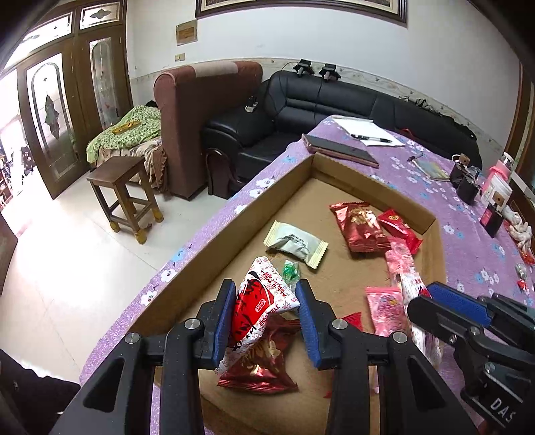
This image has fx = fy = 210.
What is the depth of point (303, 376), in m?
0.119
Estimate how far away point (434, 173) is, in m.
0.379
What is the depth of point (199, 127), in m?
1.140
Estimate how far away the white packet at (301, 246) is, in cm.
19.6
